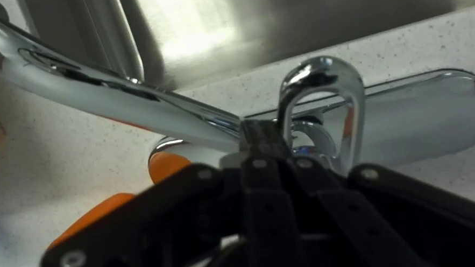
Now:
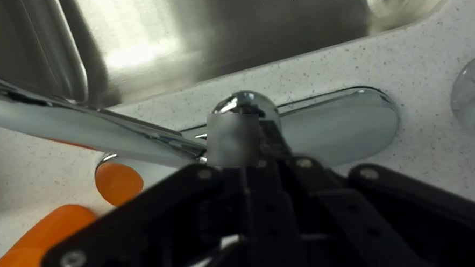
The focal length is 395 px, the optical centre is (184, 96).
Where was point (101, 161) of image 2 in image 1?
[155, 149]
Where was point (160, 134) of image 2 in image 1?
[215, 117]
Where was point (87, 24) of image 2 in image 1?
[144, 14]
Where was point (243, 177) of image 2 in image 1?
on the gripper
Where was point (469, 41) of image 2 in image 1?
out of view
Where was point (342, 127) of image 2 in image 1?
[424, 116]
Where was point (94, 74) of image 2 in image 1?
[150, 65]
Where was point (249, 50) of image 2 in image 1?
[314, 37]
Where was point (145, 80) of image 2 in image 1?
[202, 71]
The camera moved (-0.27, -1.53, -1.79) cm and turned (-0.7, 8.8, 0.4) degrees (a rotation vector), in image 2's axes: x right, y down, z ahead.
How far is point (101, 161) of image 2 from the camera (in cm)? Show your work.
In image 1: (155, 149)
Lens distortion: small
Corrected for the turn = (155, 149) rotated by (0.7, -8.8, -0.4) degrees = (93, 146)
Shift in y = 146 - 161 = -15 px
Pixels from centre = 146 - 96 = 50 px
Depth = (focal length * move down - pixels from centre * move ahead) / shift = (395 * (-1.53) - 50 * (-1.79)) / (-15) = (-604.35 - (-89.5)) / (-15) = -514.85 / (-15) = 34.3 cm
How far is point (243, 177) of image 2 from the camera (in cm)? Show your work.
In image 1: it moves with the camera, so can't triangulate
Estimated depth ~ 12.0 cm
